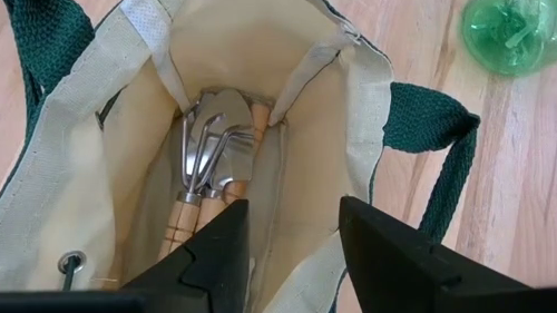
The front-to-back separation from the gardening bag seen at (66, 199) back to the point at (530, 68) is 17 centimetres.
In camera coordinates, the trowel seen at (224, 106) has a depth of 24 centimetres.
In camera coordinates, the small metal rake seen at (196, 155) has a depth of 23 centimetres.
